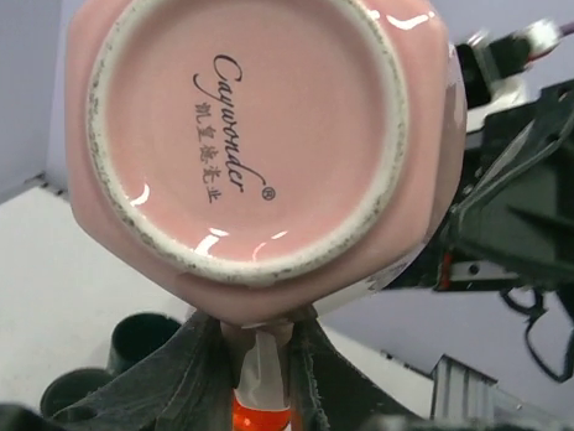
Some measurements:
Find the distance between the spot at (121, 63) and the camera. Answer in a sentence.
Along the camera's viewing axis, the spot at (121, 63) is 85 millimeters out.
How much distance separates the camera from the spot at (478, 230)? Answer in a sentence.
The distance from the camera to the spot at (478, 230) comes out to 215 millimeters.
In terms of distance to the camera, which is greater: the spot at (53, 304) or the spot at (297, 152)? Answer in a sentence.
Of the spot at (53, 304) and the spot at (297, 152), the more distant from the viewpoint is the spot at (53, 304).
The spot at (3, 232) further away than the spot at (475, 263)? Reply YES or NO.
YES
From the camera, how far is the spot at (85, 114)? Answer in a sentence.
By my estimate, the spot at (85, 114) is 87 millimeters from the camera.
